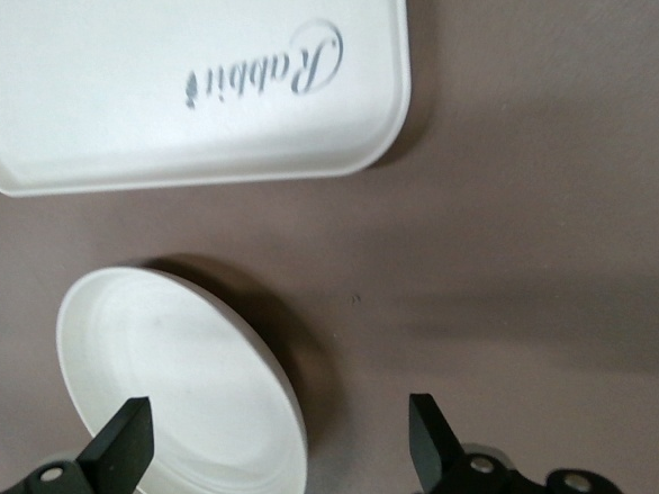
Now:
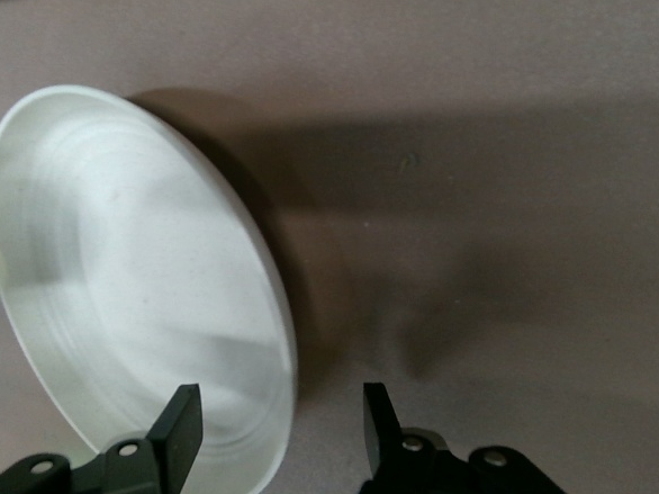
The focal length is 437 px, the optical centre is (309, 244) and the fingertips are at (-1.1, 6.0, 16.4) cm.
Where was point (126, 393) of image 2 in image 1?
[177, 458]
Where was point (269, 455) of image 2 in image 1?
[294, 489]
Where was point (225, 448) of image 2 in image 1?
[261, 488]
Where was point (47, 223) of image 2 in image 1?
[104, 341]
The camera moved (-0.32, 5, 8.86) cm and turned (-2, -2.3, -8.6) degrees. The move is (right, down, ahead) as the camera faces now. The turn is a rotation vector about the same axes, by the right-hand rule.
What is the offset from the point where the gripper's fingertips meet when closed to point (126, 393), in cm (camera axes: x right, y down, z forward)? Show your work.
In image 1: (177, 458)
Lens distortion: small
Without the rotation = (177, 458) rotated by (2, 2.3, 8.6) degrees = (169, 417)
Shift in x = 169 - 126 = 43 px
Pixels from centre = 169 - 309 = -140 px
Depth = (focal length · move right - pixels from centre · move ahead) / shift = (437 · (-0.32) - (-140) · 8.86) / 43 = (-139.84 - (-1240.4)) / 43 = 1100.56 / 43 = 25.6 cm
Right of the camera = (x - centre x) · depth / focal length = (126 - 309) · 25.6 / 437 = -10.7 cm
Down from the camera = (y - centre y) · depth / focal length = (393 - 244) · 25.6 / 437 = 8.7 cm
From the fingertips = (right, down, depth) - fingertips = (-10.7, 8.7, 25.6) - (-1.1, 6.0, 16.4) = (-9.6, 2.7, 9.2) cm
Between the fingers? no
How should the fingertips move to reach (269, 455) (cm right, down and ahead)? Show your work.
In image 1: (294, 489)
Lens distortion: small, but the parallax is too slight for a reliable depth
Estimated depth ≈ 17.6 cm
Right of the camera = (x - centre x) · depth / focal length = (269 - 309) · 17.6 / 437 = -1.6 cm
Down from the camera = (y - centre y) · depth / focal length = (455 - 244) · 17.6 / 437 = 8.5 cm
From the fingertips = (right, down, depth) - fingertips = (-1.6, 8.5, 17.6) - (-1.1, 6.0, 16.4) = (-0.5, 2.5, 1.2) cm
Between the fingers? no
